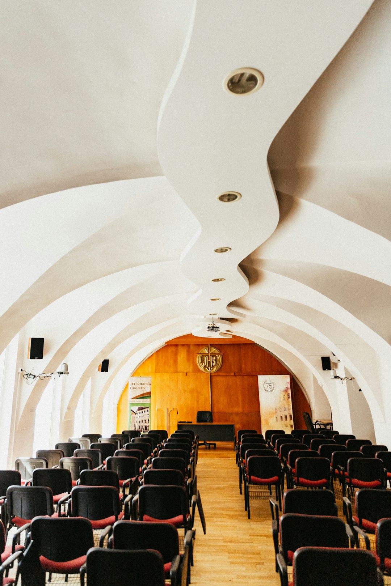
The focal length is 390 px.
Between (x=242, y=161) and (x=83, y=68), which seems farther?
(x=242, y=161)

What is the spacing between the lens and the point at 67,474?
6129 millimetres

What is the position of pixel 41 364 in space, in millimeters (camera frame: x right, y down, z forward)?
(-3735, 1746, 9555)

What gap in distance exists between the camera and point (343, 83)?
3223 mm

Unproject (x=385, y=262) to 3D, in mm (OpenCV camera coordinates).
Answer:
(2665, -425, 5527)

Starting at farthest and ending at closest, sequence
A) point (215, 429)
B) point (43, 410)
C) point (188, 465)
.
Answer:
point (215, 429) > point (43, 410) > point (188, 465)

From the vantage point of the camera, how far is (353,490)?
9.14m

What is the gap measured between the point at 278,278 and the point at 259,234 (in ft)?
11.3

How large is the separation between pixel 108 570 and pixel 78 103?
372 centimetres

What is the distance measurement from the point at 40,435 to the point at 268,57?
11767mm

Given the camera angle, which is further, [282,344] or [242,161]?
[282,344]

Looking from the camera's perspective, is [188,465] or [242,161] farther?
[188,465]

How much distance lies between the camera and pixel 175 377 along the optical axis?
20.3 m

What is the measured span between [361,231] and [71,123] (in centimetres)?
367

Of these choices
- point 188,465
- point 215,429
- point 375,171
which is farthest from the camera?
point 215,429

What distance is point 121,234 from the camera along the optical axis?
6000 mm

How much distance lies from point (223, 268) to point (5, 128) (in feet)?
15.3

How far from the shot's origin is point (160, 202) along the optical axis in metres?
5.38

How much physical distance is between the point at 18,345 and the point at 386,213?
26.8 ft

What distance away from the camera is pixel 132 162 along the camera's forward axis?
4262 mm

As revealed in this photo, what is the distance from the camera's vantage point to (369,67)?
10.1ft

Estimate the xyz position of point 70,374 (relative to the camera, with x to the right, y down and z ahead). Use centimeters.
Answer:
(-391, 255, 1226)

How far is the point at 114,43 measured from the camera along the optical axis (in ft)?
9.37
